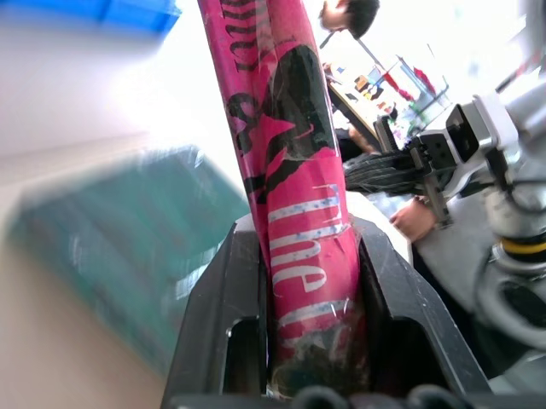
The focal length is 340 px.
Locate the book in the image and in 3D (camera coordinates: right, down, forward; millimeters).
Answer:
(290,197), at (3, -2, 62)

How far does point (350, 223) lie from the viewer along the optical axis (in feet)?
0.217

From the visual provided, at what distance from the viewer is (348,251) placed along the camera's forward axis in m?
0.064

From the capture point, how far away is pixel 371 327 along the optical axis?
0.062m

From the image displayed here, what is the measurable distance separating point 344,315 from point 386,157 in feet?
0.828

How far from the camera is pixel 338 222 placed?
0.063m

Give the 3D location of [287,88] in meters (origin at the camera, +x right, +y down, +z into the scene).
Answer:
(0.003, -0.023, 0.065)

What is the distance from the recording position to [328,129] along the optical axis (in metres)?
0.065

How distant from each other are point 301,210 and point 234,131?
2.2 centimetres

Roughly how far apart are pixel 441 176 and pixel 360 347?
0.258m

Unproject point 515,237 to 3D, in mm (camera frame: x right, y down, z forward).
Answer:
(239, 31, 327)

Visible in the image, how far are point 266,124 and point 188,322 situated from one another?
0.128 ft

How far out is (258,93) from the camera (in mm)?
67

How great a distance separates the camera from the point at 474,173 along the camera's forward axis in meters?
0.299

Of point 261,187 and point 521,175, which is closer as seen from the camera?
point 261,187

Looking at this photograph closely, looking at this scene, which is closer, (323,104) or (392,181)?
(323,104)

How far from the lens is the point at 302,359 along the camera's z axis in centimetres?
6.1
